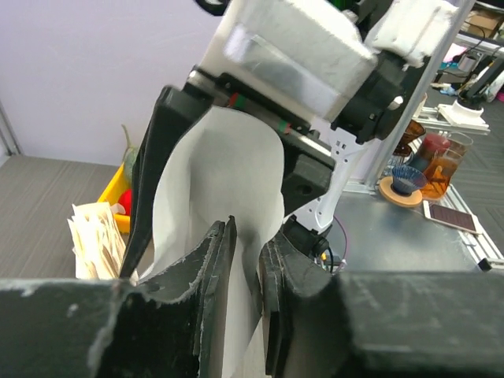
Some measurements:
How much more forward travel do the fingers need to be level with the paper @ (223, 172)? 1.7 centimeters.
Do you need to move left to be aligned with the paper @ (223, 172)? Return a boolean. True
